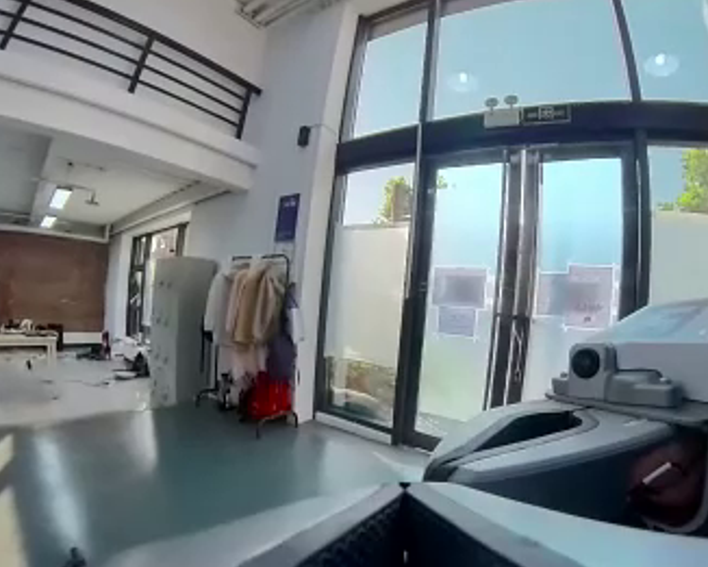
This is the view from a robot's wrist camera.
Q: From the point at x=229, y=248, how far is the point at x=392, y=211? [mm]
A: 1952 mm.
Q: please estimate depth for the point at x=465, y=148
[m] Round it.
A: 2.48 m.
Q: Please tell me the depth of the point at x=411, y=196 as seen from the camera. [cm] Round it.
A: 277 cm.
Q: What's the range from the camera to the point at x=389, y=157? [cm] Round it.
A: 292 cm.
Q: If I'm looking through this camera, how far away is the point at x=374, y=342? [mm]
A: 2819 mm.
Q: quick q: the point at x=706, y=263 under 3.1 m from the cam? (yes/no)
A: Yes.
